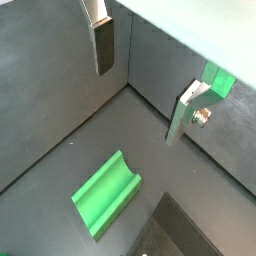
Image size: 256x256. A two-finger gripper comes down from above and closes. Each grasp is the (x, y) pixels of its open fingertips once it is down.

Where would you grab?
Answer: [[111, 199], [124, 219]]

